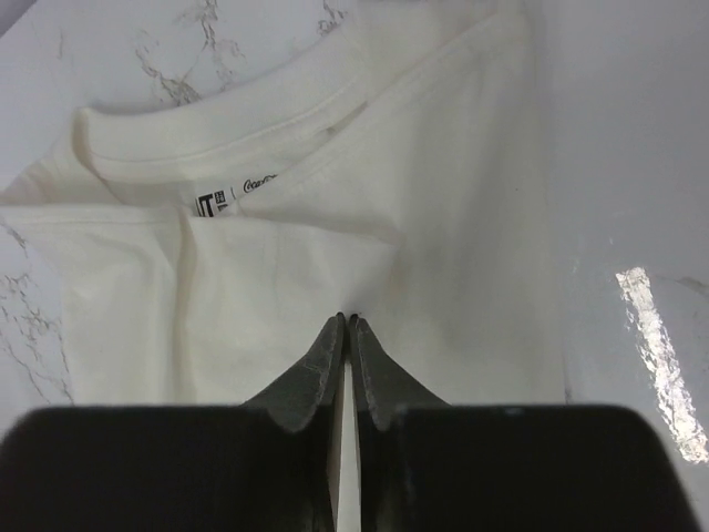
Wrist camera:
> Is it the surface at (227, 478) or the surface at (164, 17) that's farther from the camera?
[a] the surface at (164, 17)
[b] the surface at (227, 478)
[a]
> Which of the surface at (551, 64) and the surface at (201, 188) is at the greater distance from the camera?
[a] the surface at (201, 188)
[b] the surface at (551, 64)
[a]
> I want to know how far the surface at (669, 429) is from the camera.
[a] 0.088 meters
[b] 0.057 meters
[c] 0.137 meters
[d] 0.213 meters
[c]
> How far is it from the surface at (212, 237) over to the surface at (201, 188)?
0.023 meters
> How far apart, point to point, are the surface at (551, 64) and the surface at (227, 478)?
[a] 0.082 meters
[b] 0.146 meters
[b]
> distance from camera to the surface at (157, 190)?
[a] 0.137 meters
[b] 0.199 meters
[b]
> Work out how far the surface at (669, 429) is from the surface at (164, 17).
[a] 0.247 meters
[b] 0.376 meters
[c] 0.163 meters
[a]
